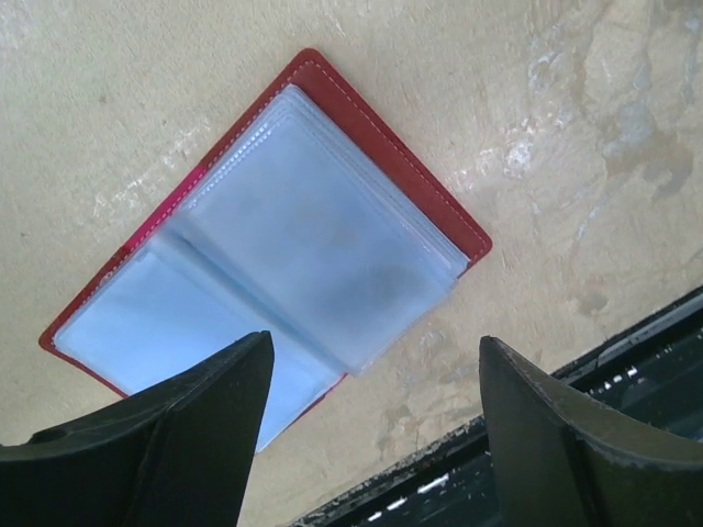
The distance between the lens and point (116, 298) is 0.188 m.
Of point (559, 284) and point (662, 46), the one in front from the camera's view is point (662, 46).
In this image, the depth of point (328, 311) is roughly 0.191 m.
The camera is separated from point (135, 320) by 0.192 m.
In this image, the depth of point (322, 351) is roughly 0.200 m.
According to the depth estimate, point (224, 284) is 0.188 m from the camera.
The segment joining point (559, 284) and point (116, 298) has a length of 0.182 m.
